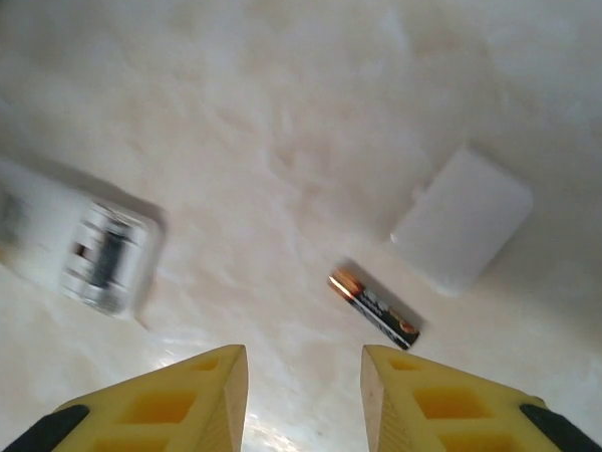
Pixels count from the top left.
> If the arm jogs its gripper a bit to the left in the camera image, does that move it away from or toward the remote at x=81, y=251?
toward
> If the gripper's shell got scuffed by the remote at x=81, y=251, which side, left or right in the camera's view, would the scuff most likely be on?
left
